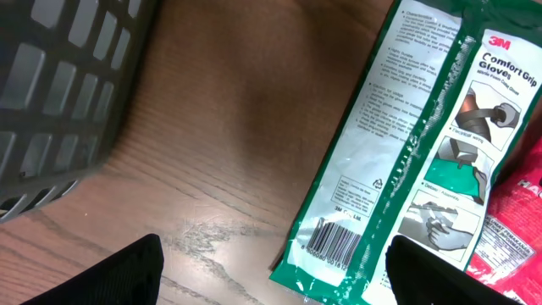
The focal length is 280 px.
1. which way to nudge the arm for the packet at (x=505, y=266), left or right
Right!
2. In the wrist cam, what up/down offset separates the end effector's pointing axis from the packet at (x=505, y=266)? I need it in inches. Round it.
Offset is 4 inches down.
